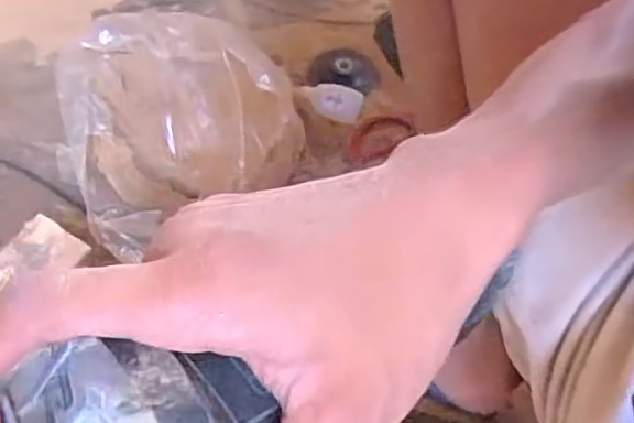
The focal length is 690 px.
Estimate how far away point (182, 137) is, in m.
0.76
